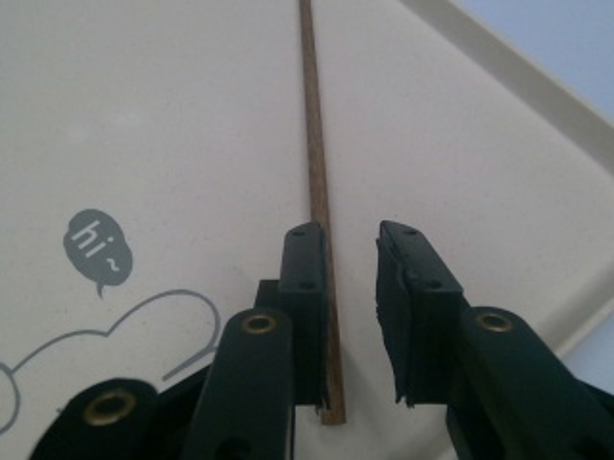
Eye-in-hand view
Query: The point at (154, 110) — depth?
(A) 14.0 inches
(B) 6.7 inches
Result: B
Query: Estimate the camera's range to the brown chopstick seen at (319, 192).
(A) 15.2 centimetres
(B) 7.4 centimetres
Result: A
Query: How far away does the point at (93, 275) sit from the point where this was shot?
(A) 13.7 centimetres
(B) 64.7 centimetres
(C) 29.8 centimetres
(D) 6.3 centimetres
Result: A
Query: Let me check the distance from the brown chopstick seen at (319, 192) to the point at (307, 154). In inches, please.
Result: 0.7 inches
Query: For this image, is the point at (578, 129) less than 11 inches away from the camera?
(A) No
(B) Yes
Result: B
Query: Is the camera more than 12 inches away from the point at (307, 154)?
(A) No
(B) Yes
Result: A
